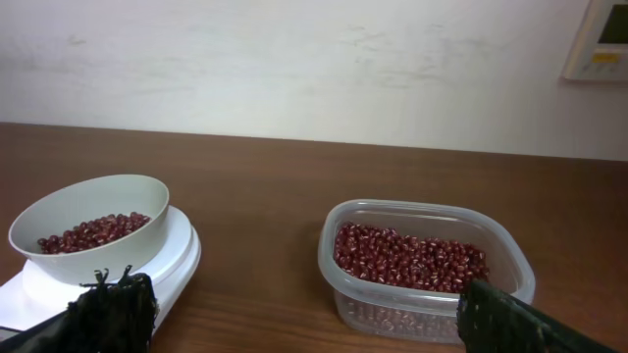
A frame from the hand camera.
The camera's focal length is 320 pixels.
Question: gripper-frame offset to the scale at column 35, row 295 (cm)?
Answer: 23.1 to the left, 12.9 down and 12.5 forward

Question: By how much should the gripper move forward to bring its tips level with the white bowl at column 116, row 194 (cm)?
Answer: 22.3

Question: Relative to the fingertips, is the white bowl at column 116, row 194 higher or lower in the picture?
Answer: higher

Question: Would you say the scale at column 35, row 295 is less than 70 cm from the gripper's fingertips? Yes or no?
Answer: yes

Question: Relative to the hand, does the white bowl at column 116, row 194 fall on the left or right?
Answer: left

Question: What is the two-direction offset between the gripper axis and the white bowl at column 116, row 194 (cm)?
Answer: 20.7 to the left and 8.5 down

